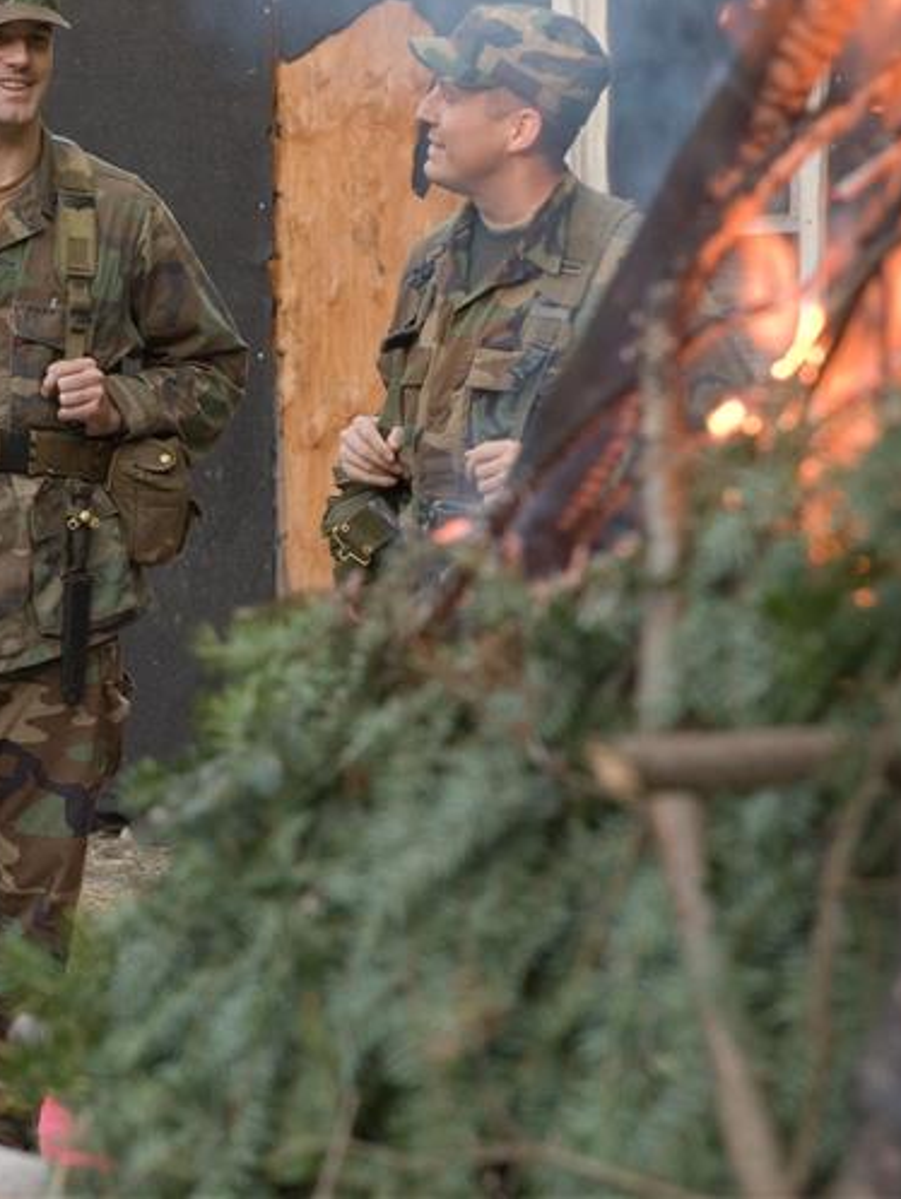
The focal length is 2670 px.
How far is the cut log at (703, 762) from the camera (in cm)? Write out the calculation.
Opposite edges: (589, 768), (848, 747)
Real size ~ 19.0 cm
Size in the image = sqrt((848 - 589)**2 + (768 - 747)**2) = 260 px
Depth = focal length * real size / size in the image = 2670 * 19.0 / 260 = 195.1 cm
